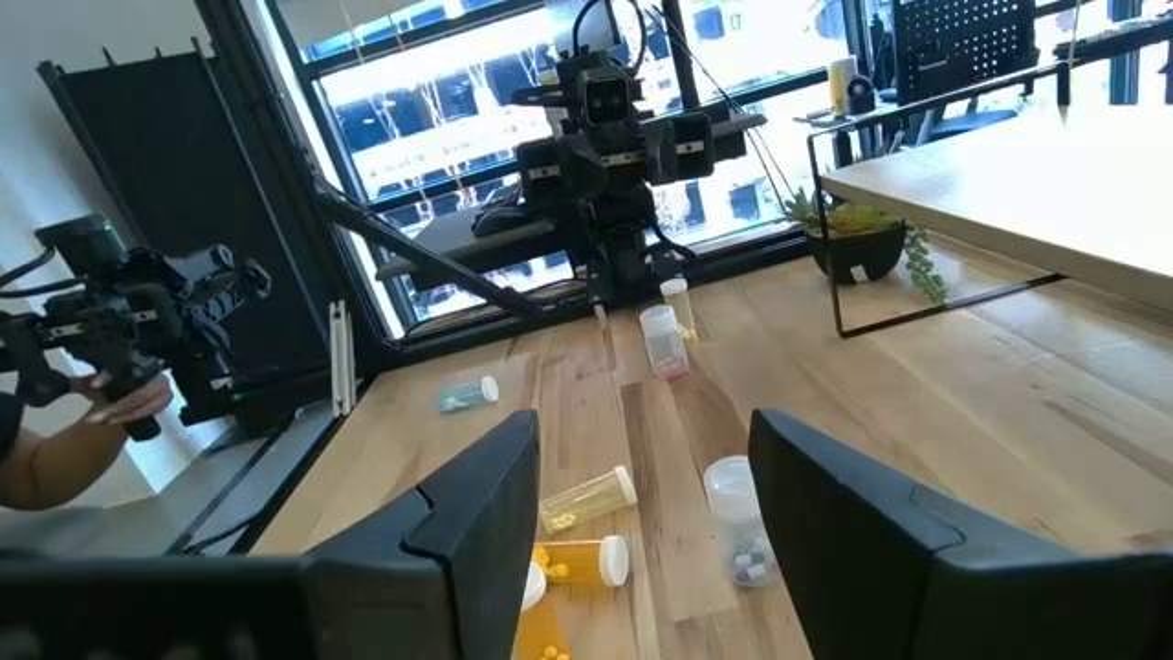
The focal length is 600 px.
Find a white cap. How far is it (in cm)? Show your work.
Pixel: (613, 547)
Endpoints: (614, 536), (614, 585)
Size in pixels = 585 - 536 = 49 px
Physical size ≈ 2.6 cm
Distance = focal length · physical size / size in pixels = 600 · 2.6 / 49 = 31.8 cm
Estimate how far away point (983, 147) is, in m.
0.414
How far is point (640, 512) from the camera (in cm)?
38.1
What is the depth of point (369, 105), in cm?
310.2
